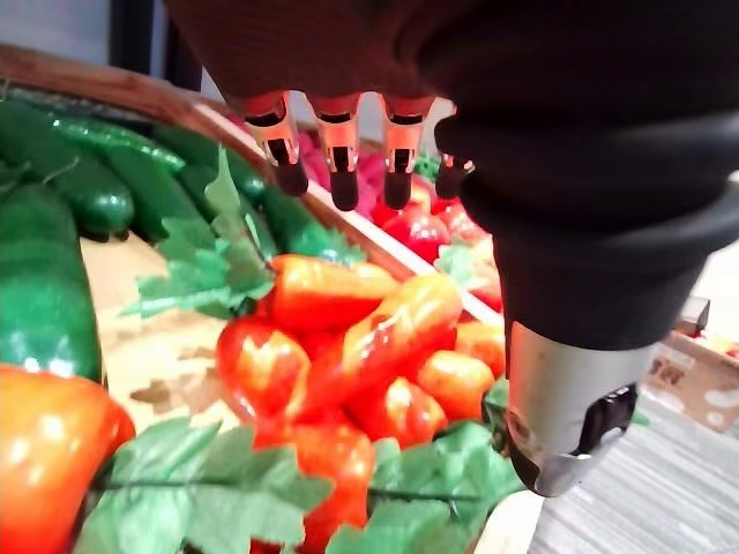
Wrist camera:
Estimate the distance from the camera to point (x=543, y=287).

6.8 cm

between point (x=133, y=450) and point (x=624, y=349) which is further from camera

point (x=133, y=450)

what is distance of point (x=639, y=28) to the camera

3.9 cm

How much distance separates the camera from point (x=580, y=473)?

9.3 cm

